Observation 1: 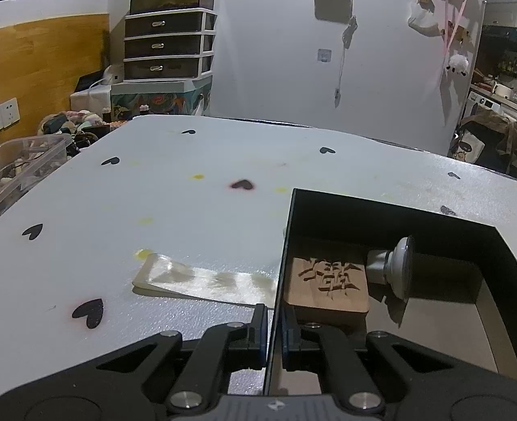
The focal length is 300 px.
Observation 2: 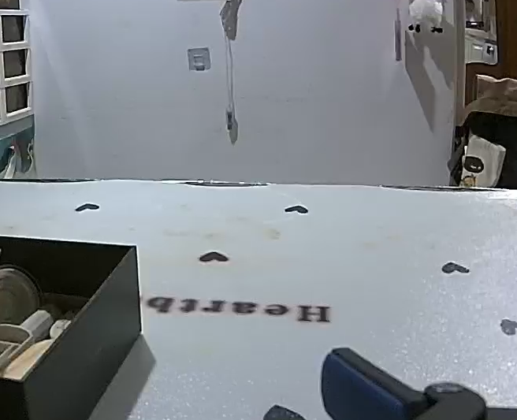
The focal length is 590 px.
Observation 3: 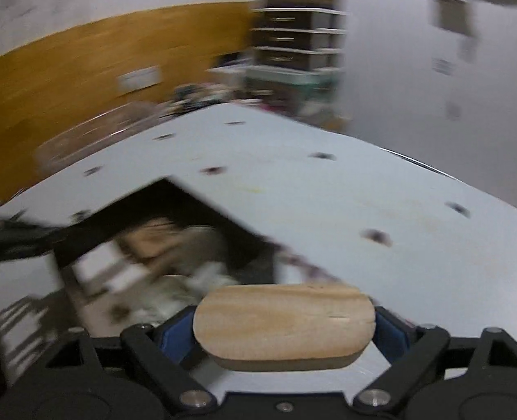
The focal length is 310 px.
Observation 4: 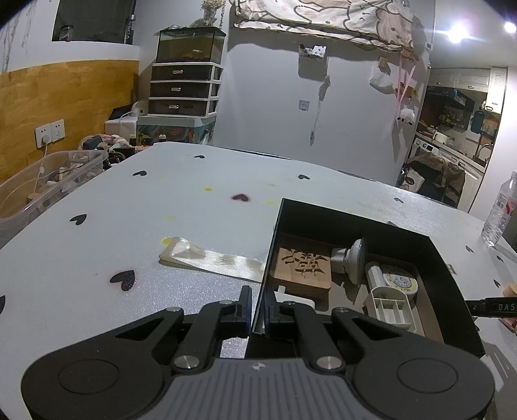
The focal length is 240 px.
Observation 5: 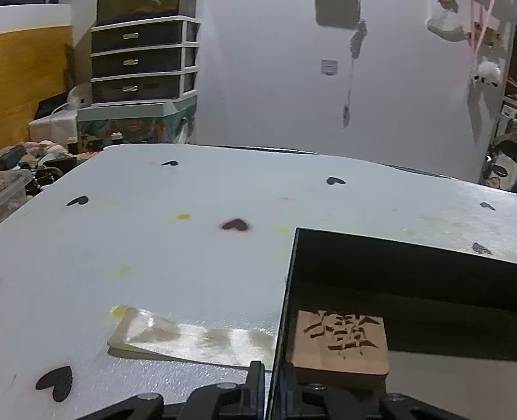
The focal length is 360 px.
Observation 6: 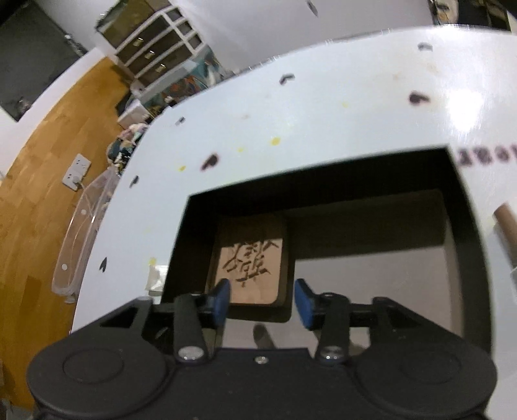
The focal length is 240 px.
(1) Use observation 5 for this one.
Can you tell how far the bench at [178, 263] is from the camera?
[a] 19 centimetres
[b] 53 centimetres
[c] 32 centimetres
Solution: c
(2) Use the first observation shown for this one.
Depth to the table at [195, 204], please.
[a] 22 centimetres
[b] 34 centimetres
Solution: b
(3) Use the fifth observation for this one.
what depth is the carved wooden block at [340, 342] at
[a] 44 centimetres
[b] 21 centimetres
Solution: b
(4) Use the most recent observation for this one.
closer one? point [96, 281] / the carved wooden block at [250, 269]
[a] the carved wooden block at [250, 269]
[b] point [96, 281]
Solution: a
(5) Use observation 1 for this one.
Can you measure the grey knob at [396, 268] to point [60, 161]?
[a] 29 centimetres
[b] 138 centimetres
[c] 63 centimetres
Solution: c
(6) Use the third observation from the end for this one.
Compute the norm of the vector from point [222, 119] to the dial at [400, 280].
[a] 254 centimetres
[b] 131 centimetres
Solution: b
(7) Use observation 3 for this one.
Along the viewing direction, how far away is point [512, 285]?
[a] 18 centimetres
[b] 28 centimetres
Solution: b
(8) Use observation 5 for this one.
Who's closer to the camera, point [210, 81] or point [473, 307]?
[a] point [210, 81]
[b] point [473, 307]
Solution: b
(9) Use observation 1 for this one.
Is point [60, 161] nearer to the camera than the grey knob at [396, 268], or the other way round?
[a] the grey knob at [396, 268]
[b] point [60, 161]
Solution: a
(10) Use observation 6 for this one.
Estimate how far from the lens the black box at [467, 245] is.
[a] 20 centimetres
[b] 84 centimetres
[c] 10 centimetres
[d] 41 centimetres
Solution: c
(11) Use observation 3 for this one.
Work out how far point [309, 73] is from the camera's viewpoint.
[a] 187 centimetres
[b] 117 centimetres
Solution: b
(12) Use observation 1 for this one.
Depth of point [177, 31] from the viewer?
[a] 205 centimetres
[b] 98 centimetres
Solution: b
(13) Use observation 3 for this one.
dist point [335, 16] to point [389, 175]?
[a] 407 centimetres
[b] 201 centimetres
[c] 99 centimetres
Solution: c
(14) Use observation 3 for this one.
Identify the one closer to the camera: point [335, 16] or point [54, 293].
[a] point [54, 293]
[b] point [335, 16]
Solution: a
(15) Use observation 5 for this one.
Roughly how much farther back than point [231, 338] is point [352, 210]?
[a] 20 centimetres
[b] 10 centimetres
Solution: a
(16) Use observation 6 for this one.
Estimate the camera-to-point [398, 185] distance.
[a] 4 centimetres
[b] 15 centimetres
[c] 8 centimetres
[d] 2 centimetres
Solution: b
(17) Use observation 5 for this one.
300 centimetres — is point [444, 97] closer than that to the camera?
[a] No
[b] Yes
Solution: b
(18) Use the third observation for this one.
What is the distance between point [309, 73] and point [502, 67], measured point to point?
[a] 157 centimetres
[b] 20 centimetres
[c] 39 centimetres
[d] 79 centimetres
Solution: d
